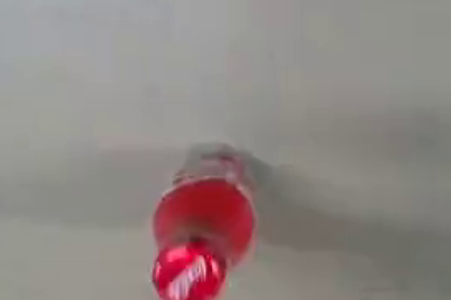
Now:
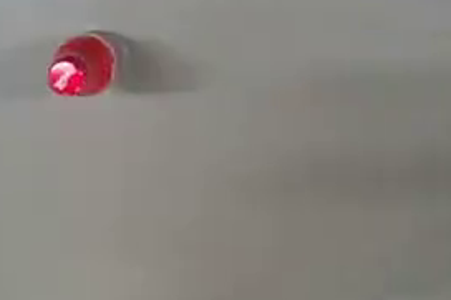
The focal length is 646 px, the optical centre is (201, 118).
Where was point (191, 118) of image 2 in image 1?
[335, 290]
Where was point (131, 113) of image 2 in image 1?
[247, 271]
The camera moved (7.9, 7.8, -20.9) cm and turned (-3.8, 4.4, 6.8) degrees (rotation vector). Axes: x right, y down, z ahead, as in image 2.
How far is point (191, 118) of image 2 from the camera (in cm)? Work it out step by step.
Same point in image 1: (335, 290)
Lens distortion: small
With the camera's turn undone = (335, 290) rotated by (3.8, -4.4, -6.8) degrees = (299, 229)
Parallax in y = 229 - 118 = 111 px
Pixels from centre = 229 - 118 = 111 px
Depth = (focal length × move down - pixels from centre × move ahead) / parallax = (646 × 7.8 - 111 × (-20.9)) / 111 = (5038.8 - (-2319.9)) / 111 = 7358.7 / 111 = 66.3 cm
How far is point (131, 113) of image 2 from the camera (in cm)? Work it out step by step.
Same point in image 1: (247, 271)
Lens distortion: small
With the camera's turn undone = (247, 271) rotated by (3.8, -4.4, -6.8) degrees = (212, 223)
Parallax in y = 223 - 113 = 110 px
Pixels from centre = 223 - 118 = 105 px
Depth = (focal length × move down - pixels from centre × move ahead) / parallax = (646 × 7.8 - 105 × (-20.9)) / 110 = (5038.8 - (-2194.5)) / 110 = 7233.3 / 110 = 65.8 cm
